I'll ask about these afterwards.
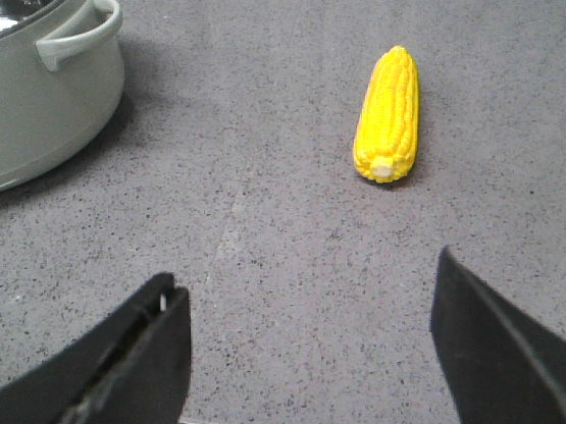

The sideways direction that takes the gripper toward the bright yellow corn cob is right.
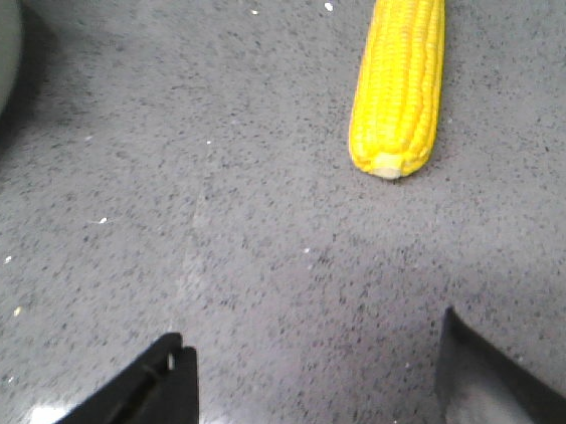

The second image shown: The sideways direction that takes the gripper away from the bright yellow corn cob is left.
